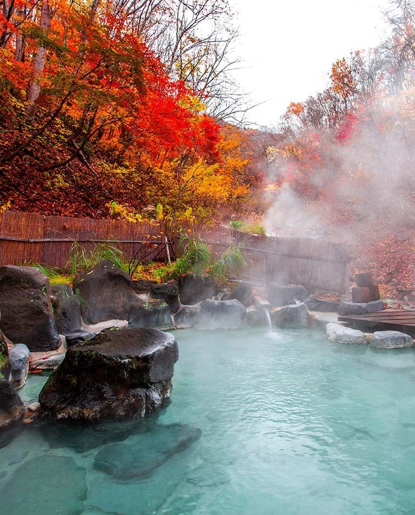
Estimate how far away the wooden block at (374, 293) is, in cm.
725.8
